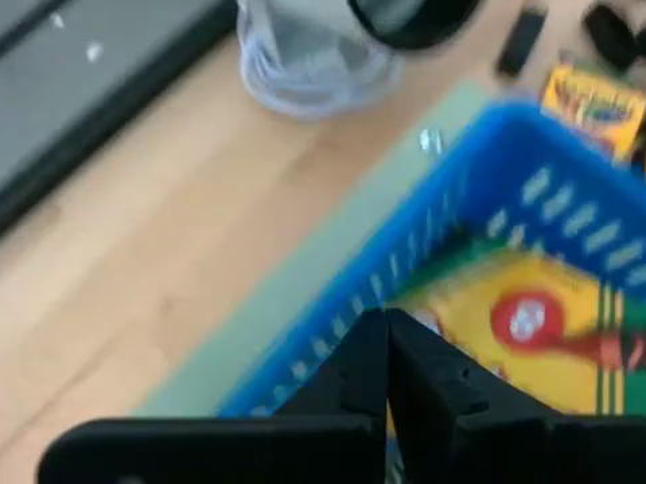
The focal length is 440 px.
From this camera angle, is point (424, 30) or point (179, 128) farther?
point (179, 128)

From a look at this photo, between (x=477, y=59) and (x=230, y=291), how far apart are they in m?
0.256

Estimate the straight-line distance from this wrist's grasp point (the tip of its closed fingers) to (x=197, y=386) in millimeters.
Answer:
229

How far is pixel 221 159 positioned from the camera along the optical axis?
0.337 metres

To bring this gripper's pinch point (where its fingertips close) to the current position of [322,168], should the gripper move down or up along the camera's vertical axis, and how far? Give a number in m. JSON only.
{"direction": "up", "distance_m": 0.075}

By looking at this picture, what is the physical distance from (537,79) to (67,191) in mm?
372

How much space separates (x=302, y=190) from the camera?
323 millimetres

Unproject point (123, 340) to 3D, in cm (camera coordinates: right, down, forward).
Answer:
(-14.0, 7.0, 31.1)

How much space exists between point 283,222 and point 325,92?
0.344 feet

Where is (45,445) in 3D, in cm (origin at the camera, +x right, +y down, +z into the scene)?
(-18.8, 13.8, 30.1)

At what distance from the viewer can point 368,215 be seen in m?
0.311

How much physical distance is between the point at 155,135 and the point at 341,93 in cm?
14.9

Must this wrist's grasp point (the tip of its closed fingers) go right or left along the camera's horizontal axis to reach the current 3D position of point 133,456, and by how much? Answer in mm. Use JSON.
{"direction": "left", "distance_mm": 31}

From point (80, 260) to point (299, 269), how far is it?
0.541 feet

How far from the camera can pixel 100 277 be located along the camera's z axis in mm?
324

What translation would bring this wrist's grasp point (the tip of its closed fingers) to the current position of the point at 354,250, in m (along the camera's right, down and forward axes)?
(0.007, -0.014, 0.197)

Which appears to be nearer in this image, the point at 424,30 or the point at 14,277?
the point at 424,30

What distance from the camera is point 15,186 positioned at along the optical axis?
33.6cm

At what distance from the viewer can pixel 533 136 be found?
0.143 metres

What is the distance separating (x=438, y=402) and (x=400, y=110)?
29.8 cm

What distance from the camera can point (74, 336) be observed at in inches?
12.42

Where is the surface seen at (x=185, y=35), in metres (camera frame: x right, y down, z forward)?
(-0.108, -0.163, 0.349)

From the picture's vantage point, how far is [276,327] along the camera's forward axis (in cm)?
30.1

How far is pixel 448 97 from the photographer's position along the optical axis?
32.8cm
